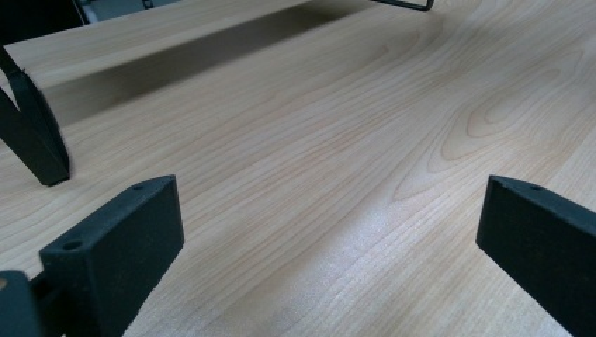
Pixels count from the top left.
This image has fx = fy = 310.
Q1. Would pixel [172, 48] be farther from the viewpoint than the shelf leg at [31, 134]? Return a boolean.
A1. True

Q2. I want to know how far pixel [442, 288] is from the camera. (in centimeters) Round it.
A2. 10 centimeters from the camera.

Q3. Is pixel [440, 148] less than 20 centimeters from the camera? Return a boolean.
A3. True

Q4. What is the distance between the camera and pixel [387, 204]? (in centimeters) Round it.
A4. 12 centimeters from the camera.

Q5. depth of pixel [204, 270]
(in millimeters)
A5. Somewhere near 105 millimeters.

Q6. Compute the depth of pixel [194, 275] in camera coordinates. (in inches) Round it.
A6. 4 inches.

